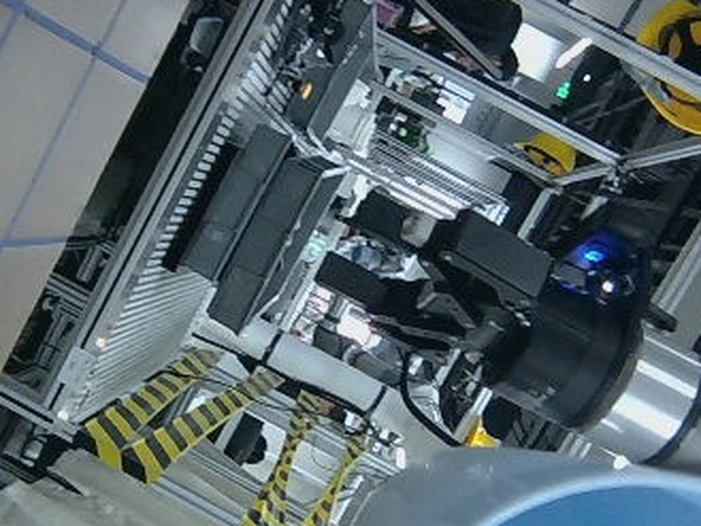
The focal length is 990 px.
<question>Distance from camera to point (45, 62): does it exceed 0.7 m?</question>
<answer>Yes</answer>
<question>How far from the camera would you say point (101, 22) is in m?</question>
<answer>About 1.053 m</answer>
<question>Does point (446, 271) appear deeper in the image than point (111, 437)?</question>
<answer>No</answer>
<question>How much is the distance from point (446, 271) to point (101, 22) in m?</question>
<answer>About 0.665 m</answer>
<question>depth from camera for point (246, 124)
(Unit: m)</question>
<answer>About 2.210 m</answer>
